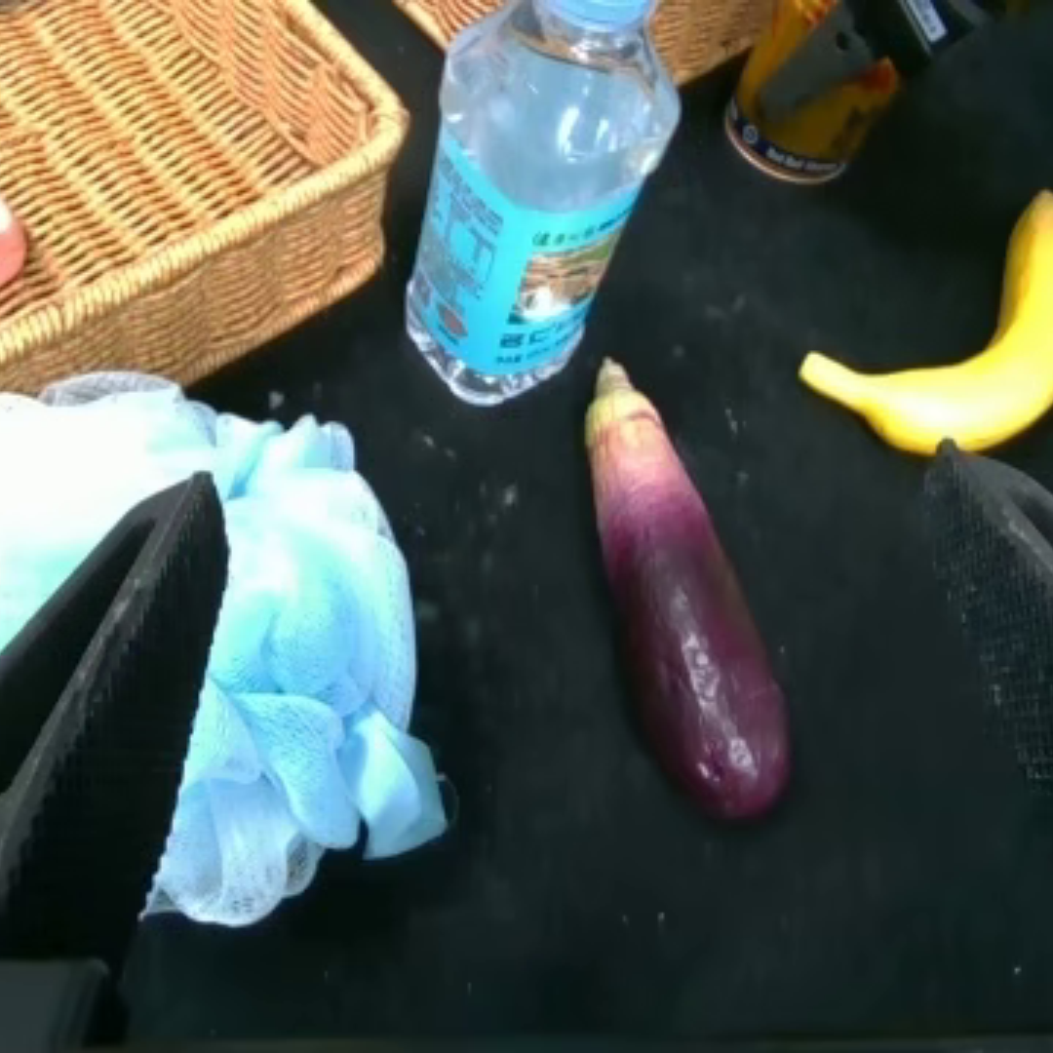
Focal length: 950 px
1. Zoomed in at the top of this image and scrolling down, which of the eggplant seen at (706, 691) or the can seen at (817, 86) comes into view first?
the can
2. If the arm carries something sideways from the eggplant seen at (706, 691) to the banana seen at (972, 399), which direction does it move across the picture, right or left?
right
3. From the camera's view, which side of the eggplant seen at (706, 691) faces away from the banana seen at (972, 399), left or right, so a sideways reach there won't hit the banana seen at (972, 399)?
left
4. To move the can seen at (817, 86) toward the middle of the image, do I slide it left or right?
left
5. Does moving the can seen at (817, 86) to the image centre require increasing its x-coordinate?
no
